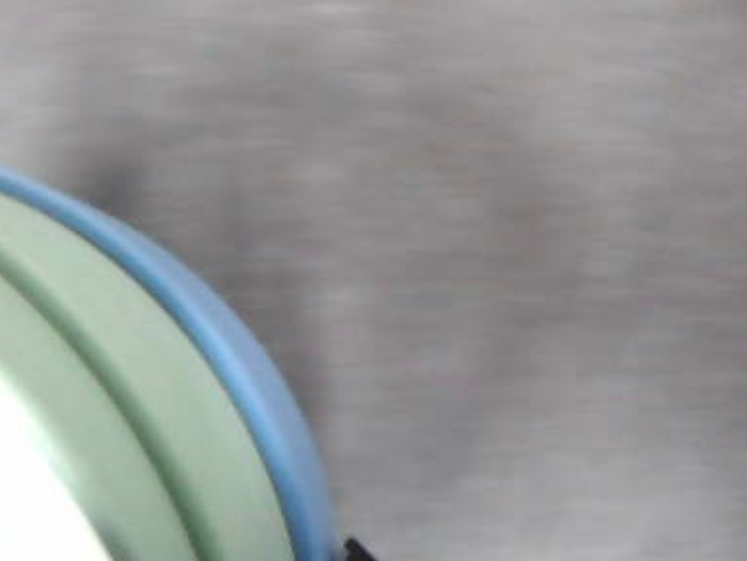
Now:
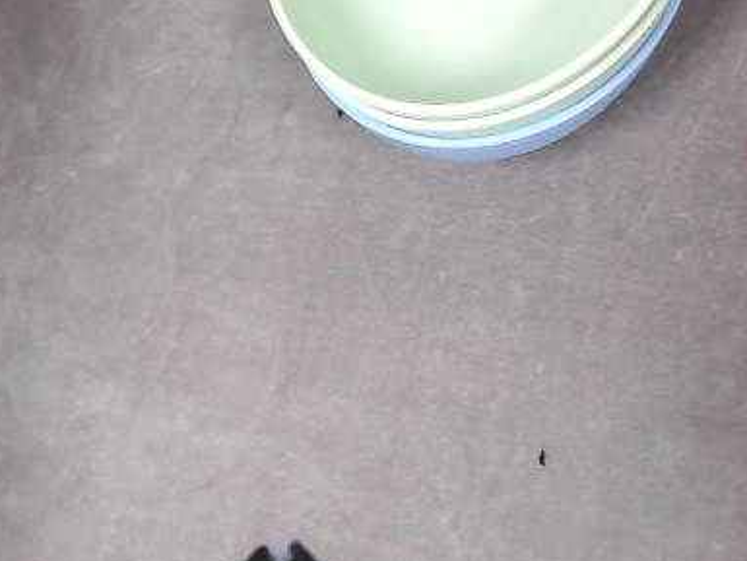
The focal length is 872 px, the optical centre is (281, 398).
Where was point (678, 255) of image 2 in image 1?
out of view
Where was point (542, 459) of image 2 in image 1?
out of view
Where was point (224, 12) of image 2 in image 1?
out of view
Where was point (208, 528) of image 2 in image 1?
out of view
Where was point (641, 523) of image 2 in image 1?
out of view
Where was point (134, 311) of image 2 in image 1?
out of view
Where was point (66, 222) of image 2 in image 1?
out of view
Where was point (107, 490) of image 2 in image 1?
out of view
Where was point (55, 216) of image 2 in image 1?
out of view
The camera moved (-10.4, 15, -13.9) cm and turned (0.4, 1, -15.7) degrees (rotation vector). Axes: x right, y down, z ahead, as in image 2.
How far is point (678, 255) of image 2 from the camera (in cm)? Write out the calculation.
Match in image 1: out of view, so can't triangulate
Depth ≈ 32.0 cm
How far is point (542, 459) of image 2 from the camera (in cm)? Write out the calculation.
Match in image 1: out of view, so can't triangulate
Depth ≈ 32.6 cm
